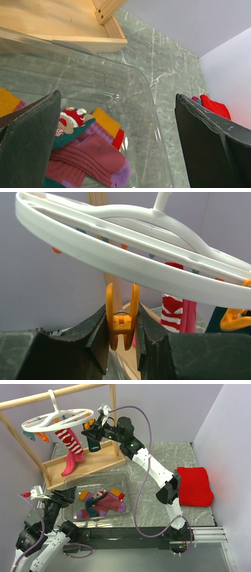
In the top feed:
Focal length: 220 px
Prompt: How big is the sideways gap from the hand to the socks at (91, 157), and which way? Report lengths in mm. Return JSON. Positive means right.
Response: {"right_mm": -61}

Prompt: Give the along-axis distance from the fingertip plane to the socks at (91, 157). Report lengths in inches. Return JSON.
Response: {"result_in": 2.2}

